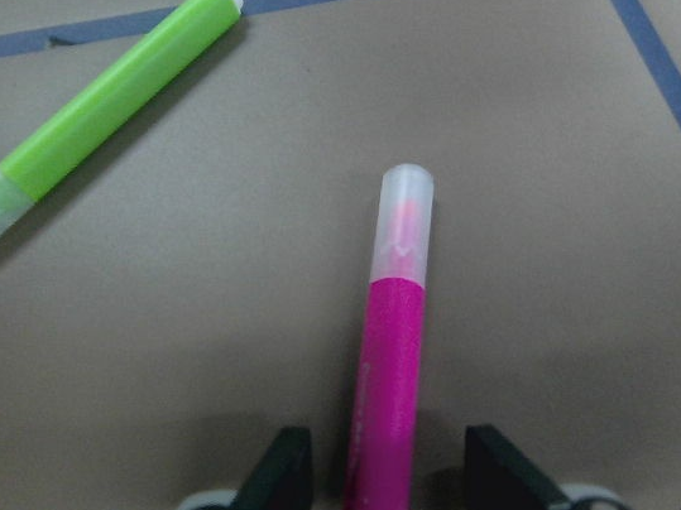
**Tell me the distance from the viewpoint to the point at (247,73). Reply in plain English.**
Relative to the camera, the point at (247,73) sits at a depth of 20.0 centimeters.

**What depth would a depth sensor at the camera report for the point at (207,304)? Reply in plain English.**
The range from the camera to the point at (207,304) is 16.9 centimeters.

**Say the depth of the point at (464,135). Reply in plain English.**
Looking through the camera, the point at (464,135) is about 18.9 centimeters away.

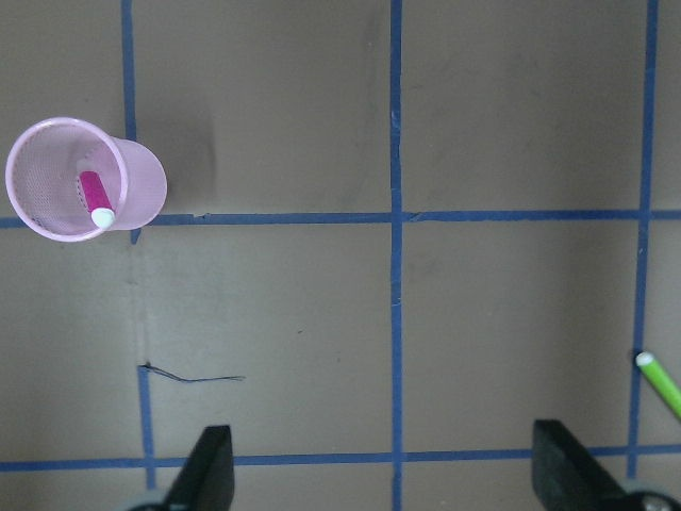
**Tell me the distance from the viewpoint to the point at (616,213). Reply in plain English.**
Relative to the camera, the point at (616,213) sits at a depth of 47.0 centimeters.

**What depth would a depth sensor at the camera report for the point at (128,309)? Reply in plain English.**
The range from the camera to the point at (128,309) is 47.1 centimeters.

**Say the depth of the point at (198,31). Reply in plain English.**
Looking through the camera, the point at (198,31) is about 44.6 centimeters away.

